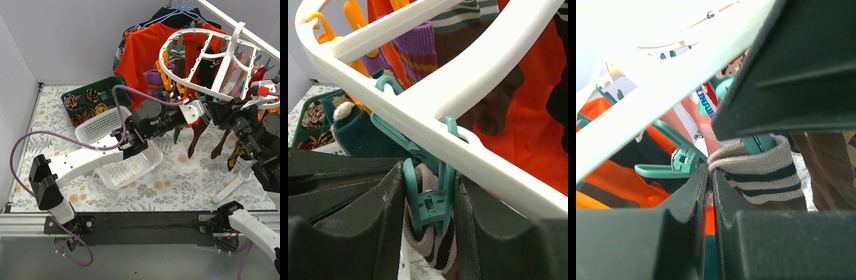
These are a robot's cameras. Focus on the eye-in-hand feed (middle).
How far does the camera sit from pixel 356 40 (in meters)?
0.19

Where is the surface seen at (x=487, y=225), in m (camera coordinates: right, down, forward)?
(0.015, 0.021, 0.074)

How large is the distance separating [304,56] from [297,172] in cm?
96.4

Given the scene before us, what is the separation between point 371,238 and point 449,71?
0.10 meters

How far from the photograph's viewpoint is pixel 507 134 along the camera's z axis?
1.945 ft

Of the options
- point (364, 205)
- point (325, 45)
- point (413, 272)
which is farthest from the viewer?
point (413, 272)

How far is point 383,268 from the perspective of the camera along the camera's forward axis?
0.249ft

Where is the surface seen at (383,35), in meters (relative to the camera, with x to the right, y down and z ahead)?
(-0.030, -0.071, 0.197)

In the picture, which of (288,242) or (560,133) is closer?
(288,242)

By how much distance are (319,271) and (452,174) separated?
9.0cm

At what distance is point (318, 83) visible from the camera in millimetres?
1048

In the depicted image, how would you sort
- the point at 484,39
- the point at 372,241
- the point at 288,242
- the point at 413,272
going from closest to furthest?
the point at 288,242 < the point at 372,241 < the point at 484,39 < the point at 413,272

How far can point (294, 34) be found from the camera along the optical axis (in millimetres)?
916

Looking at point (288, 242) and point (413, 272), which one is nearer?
point (288, 242)

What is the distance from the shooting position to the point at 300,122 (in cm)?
77.0

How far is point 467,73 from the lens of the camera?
14.6 cm

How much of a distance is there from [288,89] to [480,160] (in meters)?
1.04

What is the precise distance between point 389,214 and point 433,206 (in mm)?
59

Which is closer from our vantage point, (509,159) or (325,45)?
(325,45)

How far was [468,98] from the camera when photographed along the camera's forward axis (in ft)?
0.47

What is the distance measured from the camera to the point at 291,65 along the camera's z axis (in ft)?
3.29

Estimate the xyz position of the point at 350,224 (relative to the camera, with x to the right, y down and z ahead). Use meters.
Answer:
(-0.019, 0.021, 0.074)

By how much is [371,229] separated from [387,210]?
1.9cm
